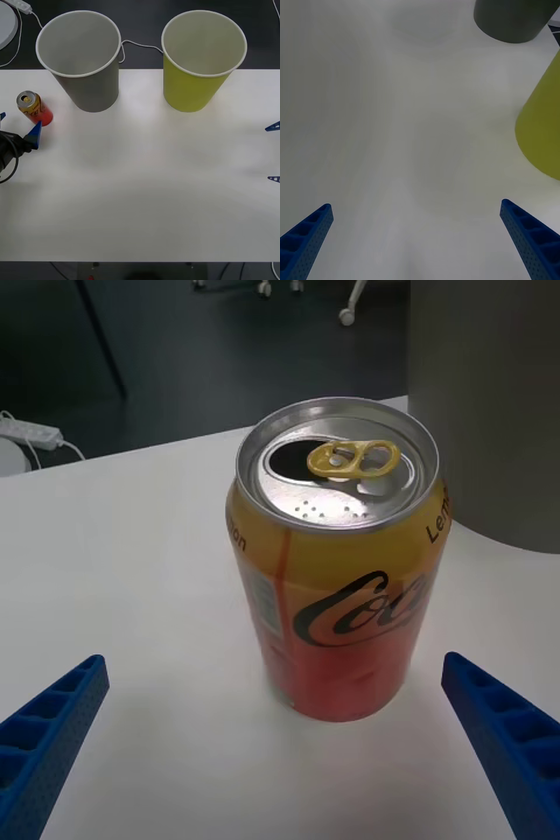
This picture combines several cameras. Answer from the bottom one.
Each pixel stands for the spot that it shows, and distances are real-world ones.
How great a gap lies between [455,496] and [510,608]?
0.07m

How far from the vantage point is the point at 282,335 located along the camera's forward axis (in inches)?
72.11

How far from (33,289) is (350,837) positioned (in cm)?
306.1

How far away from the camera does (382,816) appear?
178mm

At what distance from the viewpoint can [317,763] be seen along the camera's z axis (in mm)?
191

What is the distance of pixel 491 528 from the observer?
24.7 centimetres

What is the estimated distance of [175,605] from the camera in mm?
242

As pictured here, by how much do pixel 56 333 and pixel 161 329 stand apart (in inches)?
20.19

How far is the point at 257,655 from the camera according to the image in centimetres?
22.2

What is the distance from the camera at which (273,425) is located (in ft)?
0.43

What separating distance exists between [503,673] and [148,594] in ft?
0.58

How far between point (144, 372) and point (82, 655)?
1.77 meters

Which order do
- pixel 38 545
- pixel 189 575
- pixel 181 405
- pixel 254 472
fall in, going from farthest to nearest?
1. pixel 181 405
2. pixel 38 545
3. pixel 189 575
4. pixel 254 472

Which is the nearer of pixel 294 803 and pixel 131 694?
pixel 294 803

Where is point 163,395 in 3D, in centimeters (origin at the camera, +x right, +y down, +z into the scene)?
(-42.5, -60.1, 164.5)

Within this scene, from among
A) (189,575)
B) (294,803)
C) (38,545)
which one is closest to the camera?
(294,803)

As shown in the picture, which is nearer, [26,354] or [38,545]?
[38,545]

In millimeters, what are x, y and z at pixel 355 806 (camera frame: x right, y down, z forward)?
(29, 95, 181)

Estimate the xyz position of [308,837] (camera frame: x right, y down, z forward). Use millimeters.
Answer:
(11, 104, 176)

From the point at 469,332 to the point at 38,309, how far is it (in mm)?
2704

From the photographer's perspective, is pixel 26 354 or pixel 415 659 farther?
pixel 26 354

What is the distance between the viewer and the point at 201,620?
235 millimetres

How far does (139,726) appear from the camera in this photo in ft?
0.68
